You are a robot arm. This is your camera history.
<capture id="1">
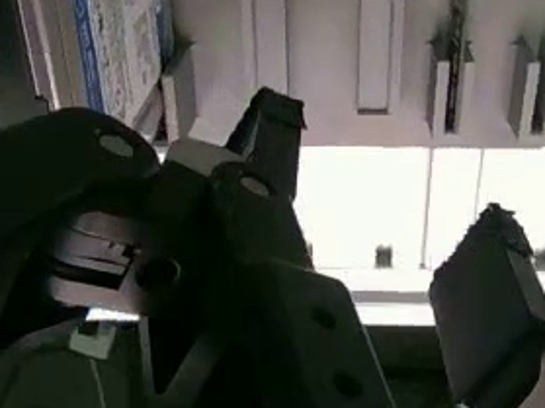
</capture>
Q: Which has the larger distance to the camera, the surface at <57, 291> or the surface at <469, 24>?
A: The surface at <469, 24>.
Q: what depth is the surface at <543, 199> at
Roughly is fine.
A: 37 cm.
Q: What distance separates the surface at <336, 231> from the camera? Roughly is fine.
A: 38 cm.
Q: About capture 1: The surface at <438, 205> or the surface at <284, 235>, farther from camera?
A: The surface at <438, 205>.
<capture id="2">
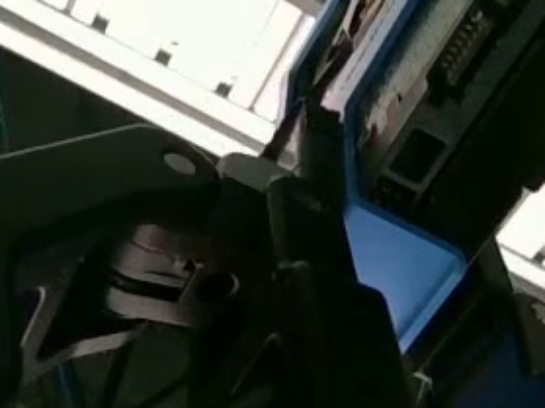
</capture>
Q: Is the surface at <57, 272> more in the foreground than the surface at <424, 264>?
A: Yes.
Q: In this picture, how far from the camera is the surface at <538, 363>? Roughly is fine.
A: 11 cm.
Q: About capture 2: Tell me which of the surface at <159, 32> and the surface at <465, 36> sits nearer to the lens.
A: The surface at <465, 36>.
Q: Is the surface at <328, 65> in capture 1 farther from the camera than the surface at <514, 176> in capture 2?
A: Yes.
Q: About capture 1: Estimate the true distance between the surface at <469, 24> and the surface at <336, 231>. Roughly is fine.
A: 12 cm.
